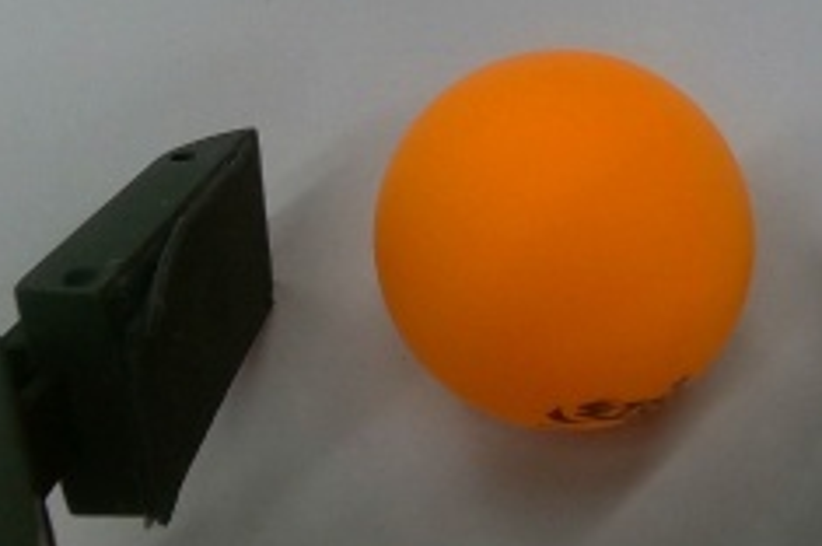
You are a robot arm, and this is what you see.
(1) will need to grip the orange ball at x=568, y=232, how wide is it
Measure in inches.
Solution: About 1.4 in.
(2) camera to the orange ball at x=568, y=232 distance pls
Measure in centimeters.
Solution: About 6.8 cm.
